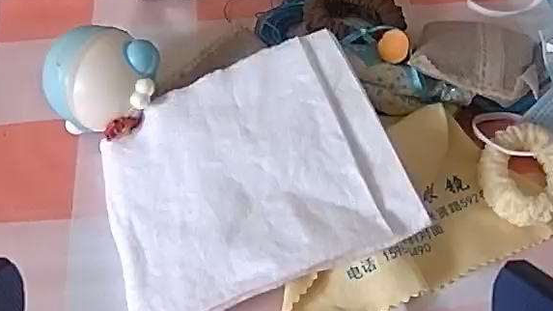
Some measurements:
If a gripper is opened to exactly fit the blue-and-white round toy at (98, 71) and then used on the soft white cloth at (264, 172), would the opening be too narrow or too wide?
too narrow
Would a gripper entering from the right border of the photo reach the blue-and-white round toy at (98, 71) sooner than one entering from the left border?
no
